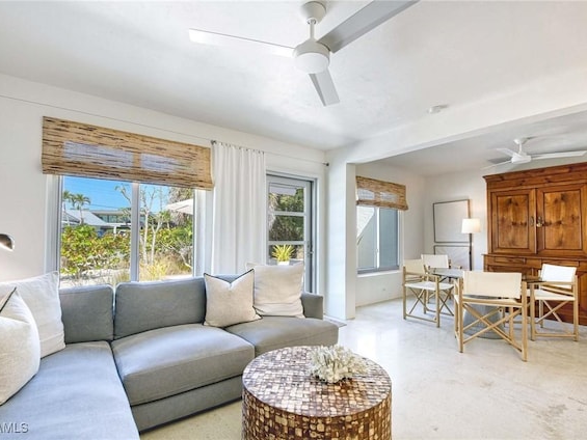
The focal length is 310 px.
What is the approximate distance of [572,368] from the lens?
2.87 m

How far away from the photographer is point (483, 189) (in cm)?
580

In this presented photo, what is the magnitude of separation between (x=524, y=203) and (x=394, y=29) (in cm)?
426

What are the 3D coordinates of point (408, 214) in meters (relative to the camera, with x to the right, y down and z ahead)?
(2.33, -0.12, 6.36)

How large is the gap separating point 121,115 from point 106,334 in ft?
6.78

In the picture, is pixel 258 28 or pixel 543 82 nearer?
pixel 258 28

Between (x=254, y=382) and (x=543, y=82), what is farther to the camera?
(x=543, y=82)

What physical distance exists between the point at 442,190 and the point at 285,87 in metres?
4.88

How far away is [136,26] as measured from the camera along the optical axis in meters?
1.92

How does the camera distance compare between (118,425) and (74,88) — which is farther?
(74,88)

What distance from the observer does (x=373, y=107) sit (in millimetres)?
3165

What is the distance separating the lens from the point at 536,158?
4203 mm

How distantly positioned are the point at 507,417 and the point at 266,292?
2024 mm

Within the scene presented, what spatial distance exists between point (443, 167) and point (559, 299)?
2.92m

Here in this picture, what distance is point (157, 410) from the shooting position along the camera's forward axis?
1901mm

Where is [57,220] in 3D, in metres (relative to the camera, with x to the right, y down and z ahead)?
(-2.15, 0.00, 2.81)

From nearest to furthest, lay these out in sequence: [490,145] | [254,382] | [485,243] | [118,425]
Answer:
[118,425] < [254,382] < [490,145] < [485,243]

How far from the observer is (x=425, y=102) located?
3.03 metres

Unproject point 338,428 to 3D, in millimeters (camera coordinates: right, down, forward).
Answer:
(189, 883, 1328)

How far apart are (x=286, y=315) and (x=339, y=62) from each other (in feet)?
7.30

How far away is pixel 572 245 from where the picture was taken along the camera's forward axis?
14.4ft

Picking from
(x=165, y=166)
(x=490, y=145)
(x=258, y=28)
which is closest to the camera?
(x=258, y=28)

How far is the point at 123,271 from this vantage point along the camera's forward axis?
10.4ft
